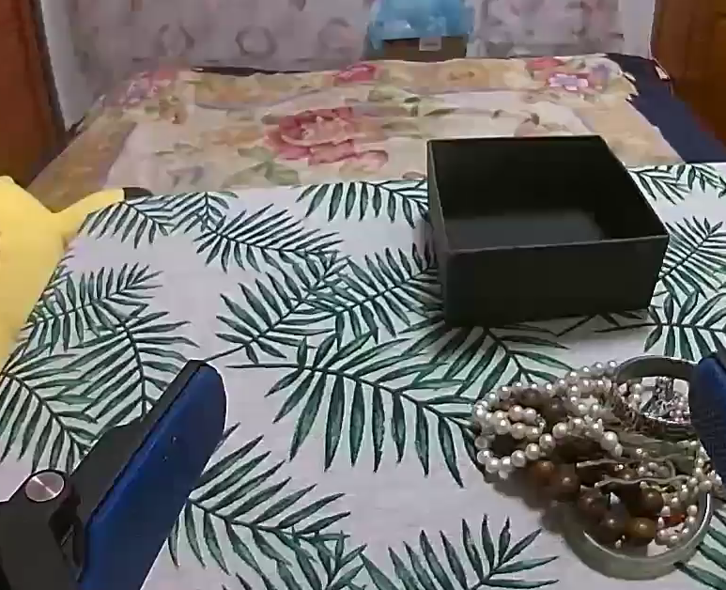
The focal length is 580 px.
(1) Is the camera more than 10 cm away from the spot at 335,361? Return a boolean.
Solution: True
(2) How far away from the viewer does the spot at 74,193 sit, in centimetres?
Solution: 92.9
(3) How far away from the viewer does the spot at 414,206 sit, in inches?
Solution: 16.9
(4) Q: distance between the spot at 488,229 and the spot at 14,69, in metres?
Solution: 1.157
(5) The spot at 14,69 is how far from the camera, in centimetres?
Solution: 103.6
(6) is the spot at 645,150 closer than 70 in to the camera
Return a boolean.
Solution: True
